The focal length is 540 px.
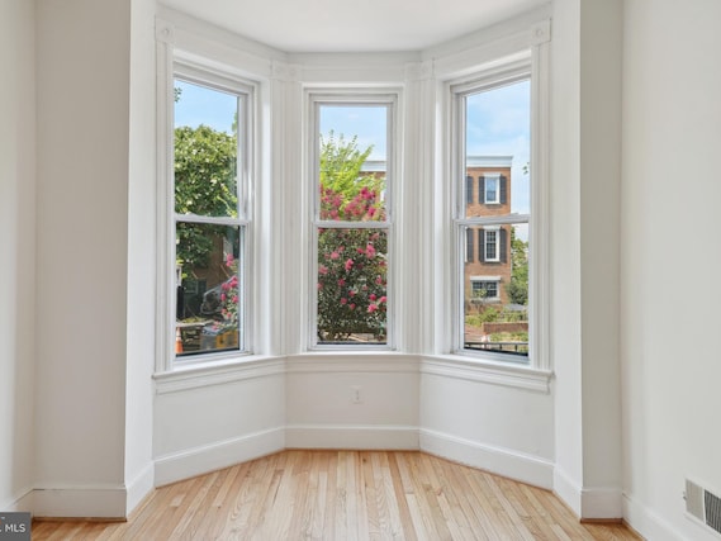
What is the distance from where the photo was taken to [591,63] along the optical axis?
2.77 metres

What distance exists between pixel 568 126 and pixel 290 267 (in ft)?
6.42

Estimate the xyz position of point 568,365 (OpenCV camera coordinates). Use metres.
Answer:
(1.11, 0.51, 2.94)

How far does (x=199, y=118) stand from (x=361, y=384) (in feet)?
6.84

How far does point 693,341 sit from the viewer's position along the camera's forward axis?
2226 millimetres

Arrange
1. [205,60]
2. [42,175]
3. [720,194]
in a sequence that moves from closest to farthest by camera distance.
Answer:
[720,194], [42,175], [205,60]

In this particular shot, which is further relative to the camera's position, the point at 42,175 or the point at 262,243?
the point at 262,243

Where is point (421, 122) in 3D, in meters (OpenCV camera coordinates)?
(0.42, -1.03, 3.79)

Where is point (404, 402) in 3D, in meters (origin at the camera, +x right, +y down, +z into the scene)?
(0.31, 0.92, 3.81)

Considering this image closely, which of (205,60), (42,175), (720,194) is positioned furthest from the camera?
(205,60)

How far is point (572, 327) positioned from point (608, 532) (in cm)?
99

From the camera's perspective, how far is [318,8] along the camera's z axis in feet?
10.3

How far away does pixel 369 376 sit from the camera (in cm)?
381

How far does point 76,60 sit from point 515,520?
3.19 m

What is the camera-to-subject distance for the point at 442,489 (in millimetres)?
3131

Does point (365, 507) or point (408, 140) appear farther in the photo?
point (408, 140)

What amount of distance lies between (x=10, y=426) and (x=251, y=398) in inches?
55.8

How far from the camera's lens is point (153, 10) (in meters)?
3.05

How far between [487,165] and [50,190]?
102 inches

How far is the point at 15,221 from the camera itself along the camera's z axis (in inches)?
100

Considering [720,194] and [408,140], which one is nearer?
[720,194]

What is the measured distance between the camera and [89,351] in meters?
2.72

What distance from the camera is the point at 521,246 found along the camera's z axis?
3463 millimetres
